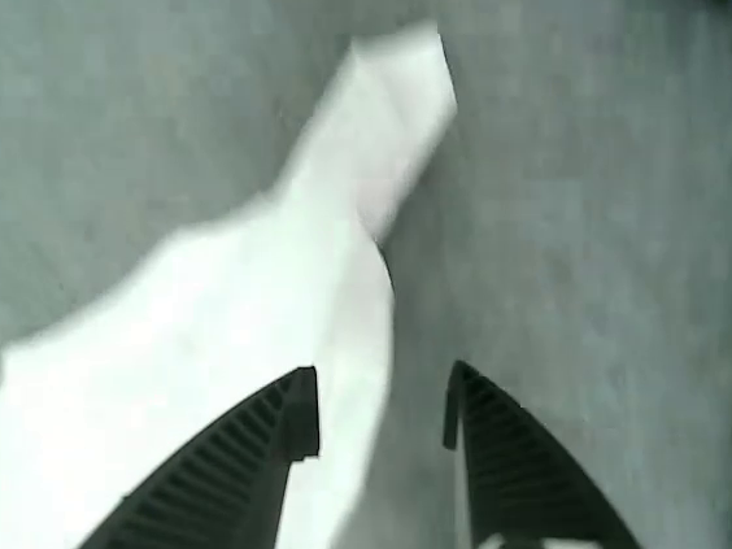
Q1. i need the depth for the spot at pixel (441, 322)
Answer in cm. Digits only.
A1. 27.9

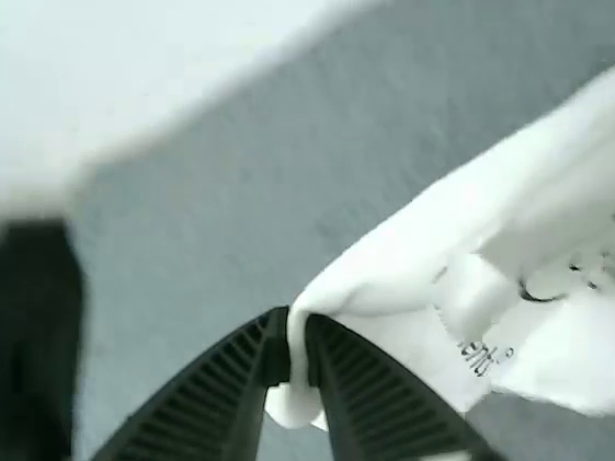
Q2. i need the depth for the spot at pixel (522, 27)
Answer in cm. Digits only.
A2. 36.0

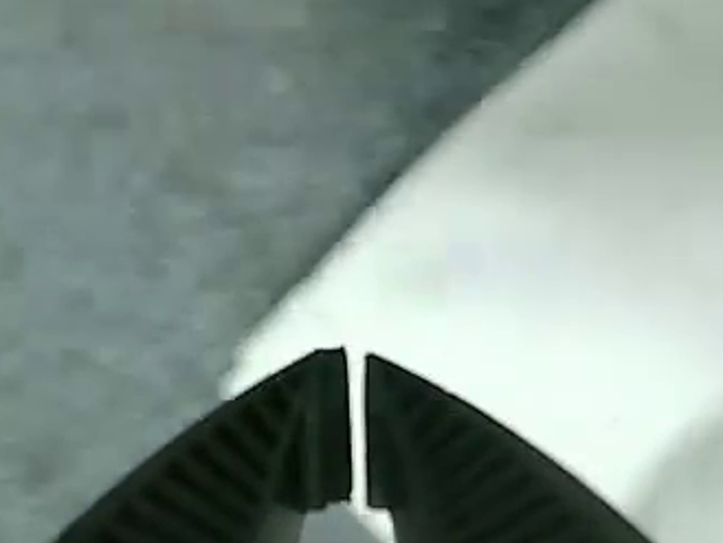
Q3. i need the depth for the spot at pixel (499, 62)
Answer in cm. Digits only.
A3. 17.6

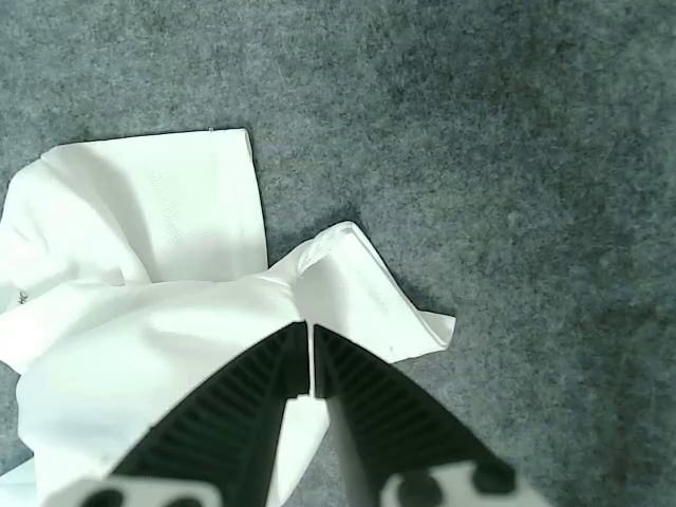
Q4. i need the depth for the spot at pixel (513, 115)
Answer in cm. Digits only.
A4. 21.2

